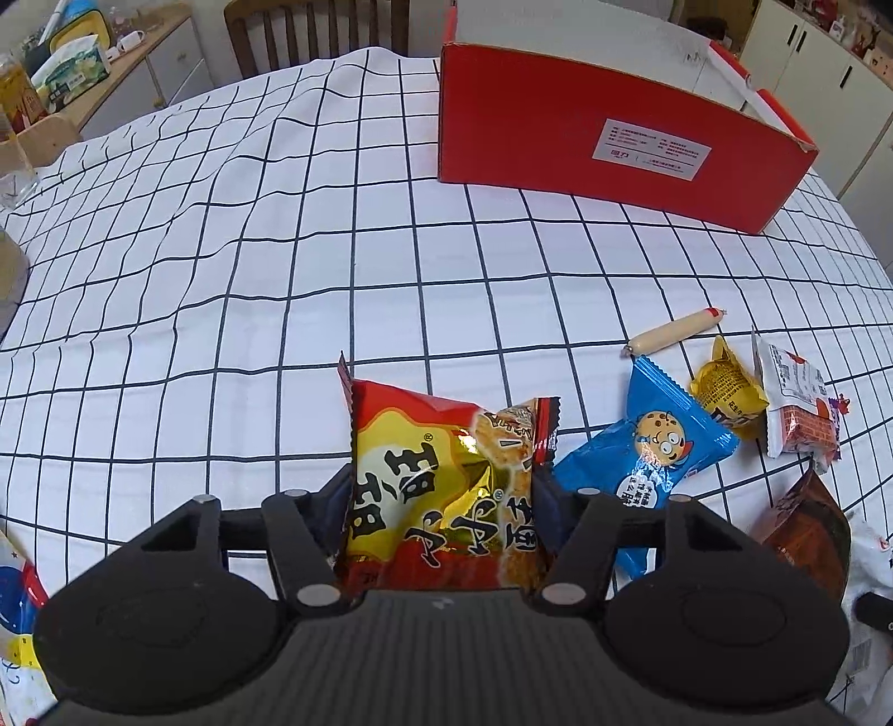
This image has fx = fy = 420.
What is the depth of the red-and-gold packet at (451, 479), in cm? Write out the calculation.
True size ≈ 5.5 cm
Edge pixels: (356, 477), (531, 481)
Size in the image = √((531 - 356)² + (481 - 477)²) = 175 px
Distance = focal length × true size / size in the image = 420 × 5.5 / 175 = 13.2 cm
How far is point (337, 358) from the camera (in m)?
0.214
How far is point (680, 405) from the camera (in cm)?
17.7
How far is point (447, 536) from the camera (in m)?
0.120
